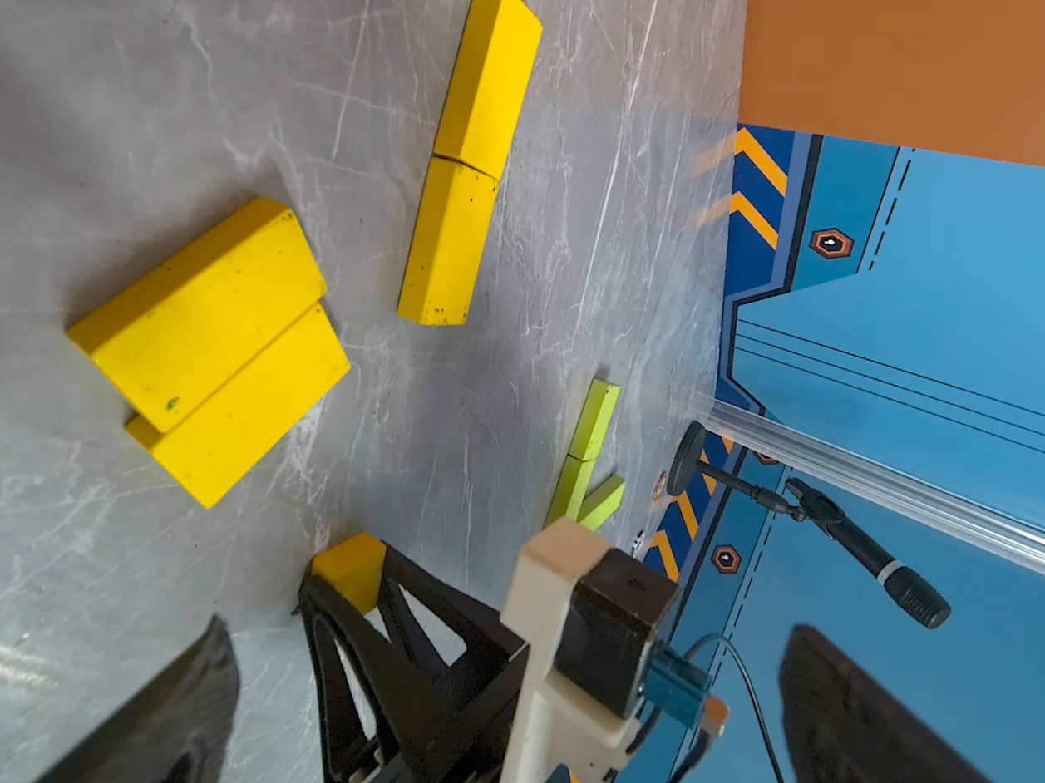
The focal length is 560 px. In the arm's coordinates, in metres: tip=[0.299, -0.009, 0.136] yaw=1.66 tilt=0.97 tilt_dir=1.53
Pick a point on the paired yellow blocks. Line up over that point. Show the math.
Paired yellow blocks: at (209, 346)
Spot straight below the gripper: (178, 414)
Offset right in the image ≈ 0.012 m
Offset up in the image ≈ 0.013 m
Image right, in the arm's axes = (cos(yaw), sin(yaw)) = (cos(1.66), sin(1.66)) = (-0.089, 0.996)
Image up, in the arm's axes = (-sin(yaw), cos(yaw)) = (-0.996, -0.089)
Move = offset right × image right + offset up × image up = 0.012 × (-0.089, 0.996) + 0.013 × (-0.996, -0.089) = (-0.014, 0.011) m
Goal = tip + move = (0.299, -0.009) + (-0.014, 0.011) = (0.285, 0.002) m
Distance to move = √((-0.014)² + 0.011²) = 0.018 m
Already lined up (within 0.02 m)? 0.018 < 0.02, so yes
